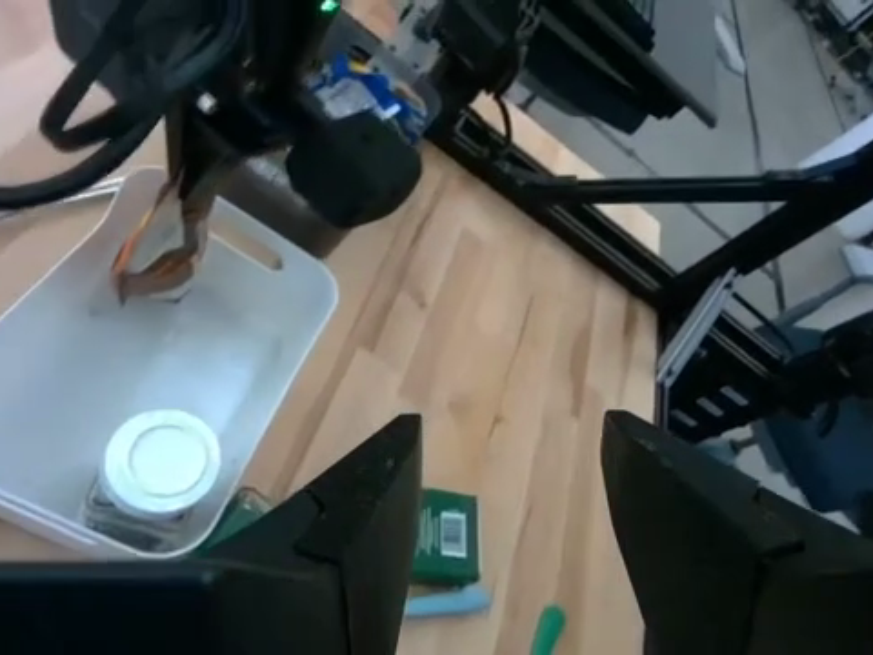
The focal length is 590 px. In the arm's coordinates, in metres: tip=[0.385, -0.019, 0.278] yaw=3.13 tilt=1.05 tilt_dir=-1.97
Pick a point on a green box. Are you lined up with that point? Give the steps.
Green box: pixel (446, 563)
Where the gripper would land if lowered vertically: (188, 620)
Gap right in the picture ≈ 0.145 m
Gap up in the picture ≈ 0.043 m
Picture right, in the arm's axes = (cos(yaw), sin(yaw)) = (cos(3.13), sin(3.13)) = (-1.000, 0.012)
Picture up, in the arm's axes = (-sin(yaw), cos(yaw)) = (-0.012, -1.000)
Move = gap right · picture right + gap up · picture up = 0.145 · (-1.000, 0.012) + 0.043 · (-0.012, -1.000) = (-0.146, -0.041) m
New position = tip + move = (0.385, -0.019) + (-0.146, -0.041) = (0.239, -0.060) m
Distance to move = √((-0.146)² + (-0.041)²) = 0.152 m
Lined up (within 0.02 m)? 0.152 ≥ 0.02, so no
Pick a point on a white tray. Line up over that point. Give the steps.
White tray: pixel (2, 419)
Where the gripper would land if lowered vertically: (188, 620)
Gap right in the picture ≈ -0.116 m
Gap up in the picture ≈ 0.089 m
Picture right, in the arm's axes = (cos(yaw), sin(yaw)) = (cos(3.13), sin(3.13)) = (-1.000, 0.012)
Picture up, in the arm's axes = (-sin(yaw), cos(yaw)) = (-0.012, -1.000)
Move = gap right · picture right + gap up · picture up = -0.116 · (-1.000, 0.012) + 0.089 · (-0.012, -1.000) = (0.115, -0.090) m
New position = tip + move = (0.385, -0.019) + (0.115, -0.090) = (0.500, -0.109) m
Distance to move = √(0.115² + (-0.090)²) = 0.146 m
Already lined up (within 0.02 m)? 0.146 ≥ 0.02, so no
